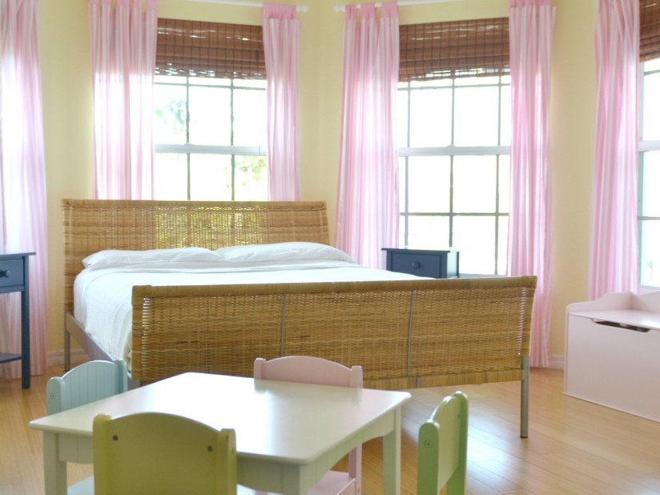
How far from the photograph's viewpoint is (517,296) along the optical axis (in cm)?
360

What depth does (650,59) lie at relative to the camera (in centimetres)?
496

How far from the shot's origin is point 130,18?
5278 millimetres

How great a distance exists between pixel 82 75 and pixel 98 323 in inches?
92.6

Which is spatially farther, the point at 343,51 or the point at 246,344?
the point at 343,51

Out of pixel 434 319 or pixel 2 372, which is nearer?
pixel 434 319

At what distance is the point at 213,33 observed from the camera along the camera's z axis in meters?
5.65

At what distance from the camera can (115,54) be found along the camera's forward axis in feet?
17.2

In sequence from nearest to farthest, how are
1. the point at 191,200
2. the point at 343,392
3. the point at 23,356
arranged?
the point at 343,392 → the point at 23,356 → the point at 191,200

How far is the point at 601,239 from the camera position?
5028 mm

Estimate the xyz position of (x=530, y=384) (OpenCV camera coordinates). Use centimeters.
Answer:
(131, 89, 492)

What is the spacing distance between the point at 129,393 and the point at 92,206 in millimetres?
3261

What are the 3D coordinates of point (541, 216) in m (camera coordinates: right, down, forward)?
(1.50, -0.22, 5.35)

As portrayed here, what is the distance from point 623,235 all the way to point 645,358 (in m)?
1.06

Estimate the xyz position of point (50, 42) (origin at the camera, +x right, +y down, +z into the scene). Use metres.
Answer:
(-1.95, -1.44, 5.15)

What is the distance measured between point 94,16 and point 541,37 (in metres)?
3.17

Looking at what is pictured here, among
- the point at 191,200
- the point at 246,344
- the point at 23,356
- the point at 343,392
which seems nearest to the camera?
the point at 343,392

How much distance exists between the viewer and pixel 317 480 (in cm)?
157

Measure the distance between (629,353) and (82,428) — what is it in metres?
3.42

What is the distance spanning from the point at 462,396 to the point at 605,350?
9.34ft

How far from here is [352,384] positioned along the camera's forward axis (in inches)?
85.2

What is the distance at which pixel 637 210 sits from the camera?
5004 millimetres
